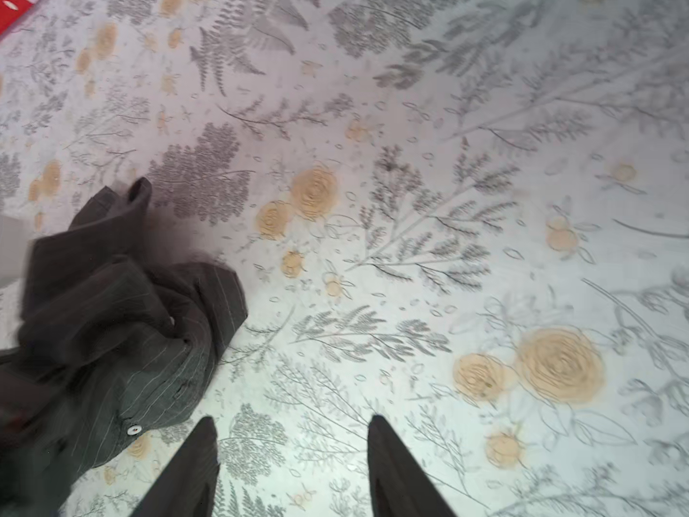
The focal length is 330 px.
The nearer to the camera, of the spot at [281, 127] and the spot at [205, 506], is the spot at [205, 506].
distance from the spot at [13, 152] to the spot at [205, 506] is roughly 57.0 centimeters
The estimated depth of the spot at [493, 232] from the camera is 21.6 centimeters.
The vector from the spot at [493, 232] to the spot at [304, 227] has a length of 12.7 centimeters.
